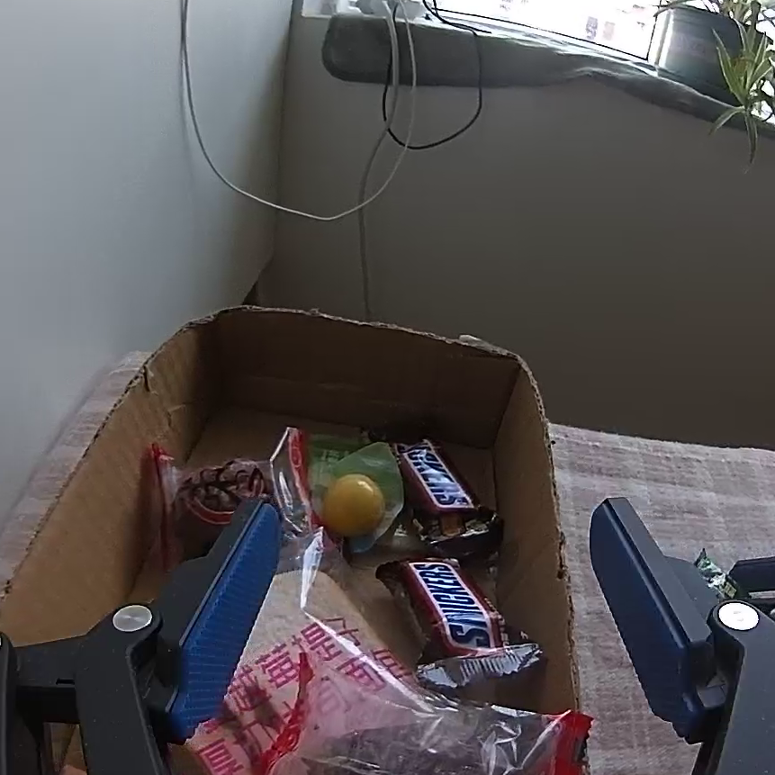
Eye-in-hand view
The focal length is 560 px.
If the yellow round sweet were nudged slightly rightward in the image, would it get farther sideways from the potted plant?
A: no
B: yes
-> A: no
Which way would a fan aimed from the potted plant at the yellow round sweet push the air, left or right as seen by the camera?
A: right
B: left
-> B: left
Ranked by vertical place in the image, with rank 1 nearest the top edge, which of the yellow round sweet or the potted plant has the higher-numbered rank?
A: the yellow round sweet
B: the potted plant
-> A: the yellow round sweet
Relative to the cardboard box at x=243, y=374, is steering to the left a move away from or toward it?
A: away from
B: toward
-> B: toward
